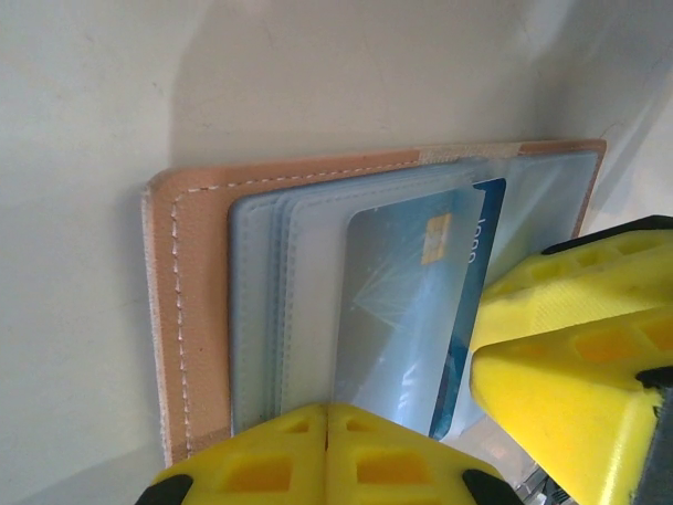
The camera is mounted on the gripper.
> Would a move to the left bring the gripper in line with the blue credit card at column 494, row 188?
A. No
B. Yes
A
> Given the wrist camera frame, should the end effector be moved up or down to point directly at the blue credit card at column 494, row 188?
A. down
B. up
B
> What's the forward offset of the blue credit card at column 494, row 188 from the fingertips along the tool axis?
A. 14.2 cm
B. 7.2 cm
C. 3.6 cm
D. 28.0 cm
C
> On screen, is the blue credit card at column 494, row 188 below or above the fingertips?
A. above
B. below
A
